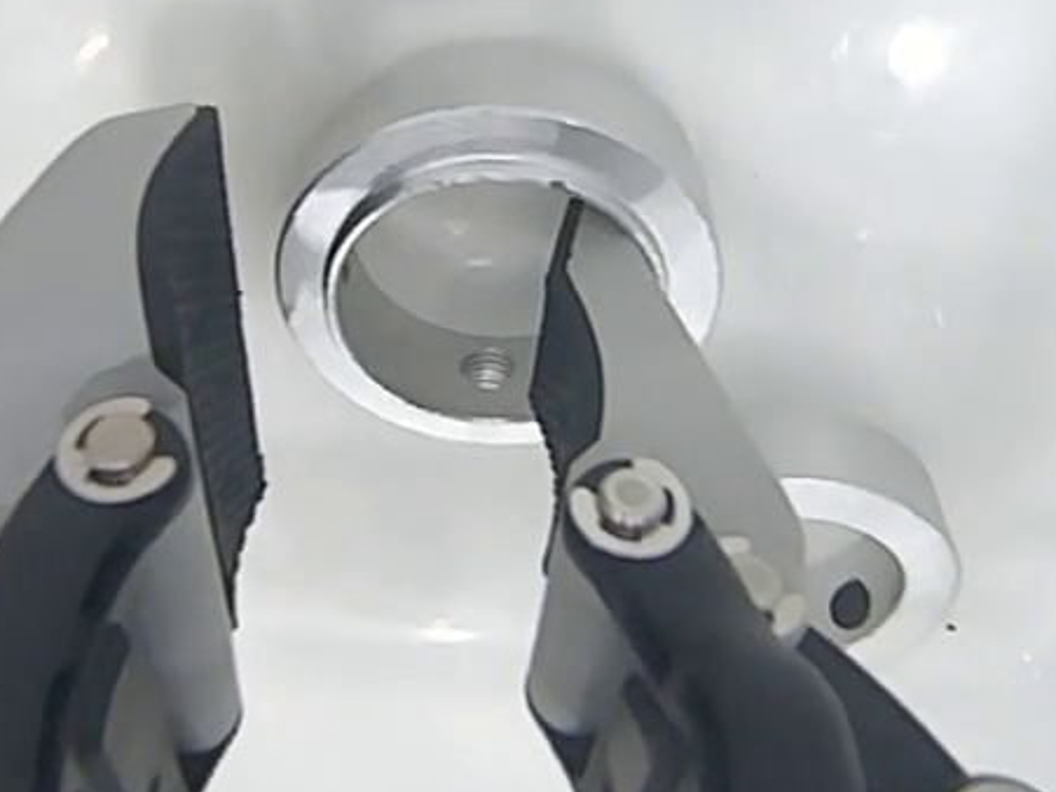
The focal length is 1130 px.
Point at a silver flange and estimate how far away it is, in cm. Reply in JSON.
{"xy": [422, 228], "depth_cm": 13.4}
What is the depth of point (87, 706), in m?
0.075
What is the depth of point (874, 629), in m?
0.163
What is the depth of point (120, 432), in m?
0.089
